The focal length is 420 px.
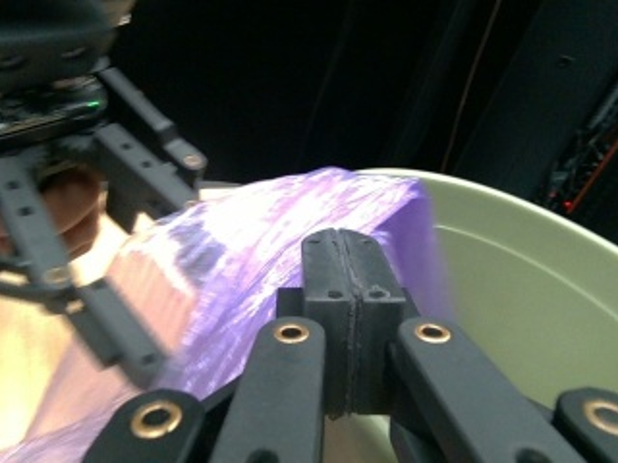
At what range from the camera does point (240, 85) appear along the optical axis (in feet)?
4.326

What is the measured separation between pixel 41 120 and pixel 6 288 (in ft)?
0.194

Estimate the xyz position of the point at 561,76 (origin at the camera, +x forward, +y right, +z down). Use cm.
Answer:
(138.6, 82.6, -51.0)

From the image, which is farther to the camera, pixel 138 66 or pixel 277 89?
pixel 277 89

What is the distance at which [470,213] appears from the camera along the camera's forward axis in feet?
0.858

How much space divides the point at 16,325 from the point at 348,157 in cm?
142.8

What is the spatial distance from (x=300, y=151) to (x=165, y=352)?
57.46 inches

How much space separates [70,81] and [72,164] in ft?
0.110

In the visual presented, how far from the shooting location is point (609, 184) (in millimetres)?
1785

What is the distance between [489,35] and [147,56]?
1087mm

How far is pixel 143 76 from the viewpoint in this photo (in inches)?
47.38

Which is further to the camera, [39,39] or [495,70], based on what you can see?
[495,70]

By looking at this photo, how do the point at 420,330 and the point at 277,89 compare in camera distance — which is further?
the point at 277,89

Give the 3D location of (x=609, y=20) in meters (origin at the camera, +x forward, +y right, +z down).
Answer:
(1.288, 0.911, -0.643)

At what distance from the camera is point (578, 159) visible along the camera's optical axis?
1.858 metres

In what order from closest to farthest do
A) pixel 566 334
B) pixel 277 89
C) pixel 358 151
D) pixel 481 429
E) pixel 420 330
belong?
1. pixel 481 429
2. pixel 420 330
3. pixel 566 334
4. pixel 277 89
5. pixel 358 151

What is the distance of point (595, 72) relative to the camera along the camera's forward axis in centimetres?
134.3

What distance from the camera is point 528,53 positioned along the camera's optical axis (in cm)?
140.7

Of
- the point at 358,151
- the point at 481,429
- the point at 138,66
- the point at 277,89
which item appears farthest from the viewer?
the point at 358,151

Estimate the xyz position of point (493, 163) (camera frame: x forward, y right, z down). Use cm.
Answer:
(157.7, 68.7, -25.6)

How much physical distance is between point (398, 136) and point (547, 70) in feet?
1.704

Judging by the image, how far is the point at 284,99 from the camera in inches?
55.12

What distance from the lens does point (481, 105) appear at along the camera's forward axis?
154.3 cm
